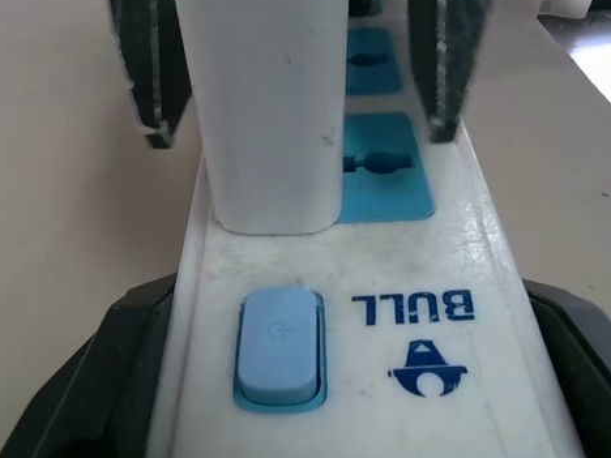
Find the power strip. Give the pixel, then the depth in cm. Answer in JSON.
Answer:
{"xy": [393, 332], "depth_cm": 7.7}

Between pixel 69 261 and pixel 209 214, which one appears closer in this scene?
pixel 209 214

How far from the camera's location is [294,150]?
0.266ft

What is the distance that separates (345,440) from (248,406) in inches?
0.54

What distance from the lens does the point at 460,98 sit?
0.082m

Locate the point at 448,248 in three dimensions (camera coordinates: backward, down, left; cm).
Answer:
(-8.7, 0.3, -2.4)

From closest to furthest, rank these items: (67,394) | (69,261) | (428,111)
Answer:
(67,394) < (428,111) < (69,261)

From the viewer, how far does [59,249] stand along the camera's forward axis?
0.135 meters

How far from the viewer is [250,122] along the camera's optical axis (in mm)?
77

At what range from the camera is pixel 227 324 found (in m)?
0.078

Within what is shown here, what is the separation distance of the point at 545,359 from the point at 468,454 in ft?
0.060

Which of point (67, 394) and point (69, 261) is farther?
point (69, 261)

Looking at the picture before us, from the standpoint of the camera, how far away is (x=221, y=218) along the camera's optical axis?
91mm

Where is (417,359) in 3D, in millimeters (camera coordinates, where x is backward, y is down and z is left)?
(-74, 19, -16)

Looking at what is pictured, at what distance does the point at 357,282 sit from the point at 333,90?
30mm

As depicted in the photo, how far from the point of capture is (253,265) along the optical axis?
0.085 metres

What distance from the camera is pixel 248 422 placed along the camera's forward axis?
68 mm
